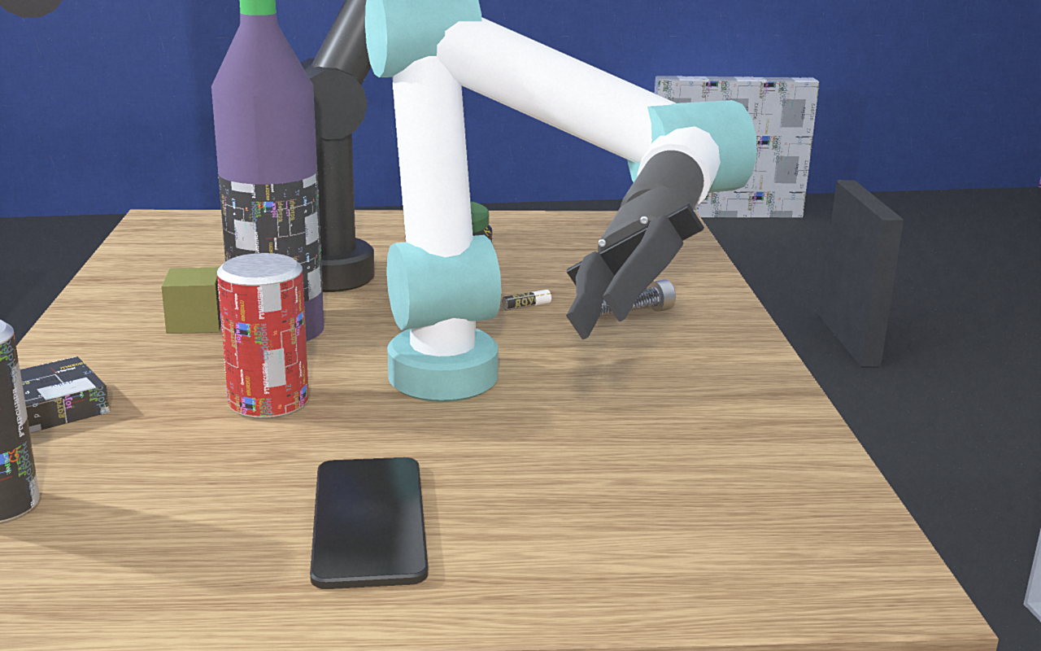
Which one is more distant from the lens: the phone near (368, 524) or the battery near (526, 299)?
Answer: The battery.
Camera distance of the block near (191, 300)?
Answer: About 42.6in.
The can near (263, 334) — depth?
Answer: About 35.5in.
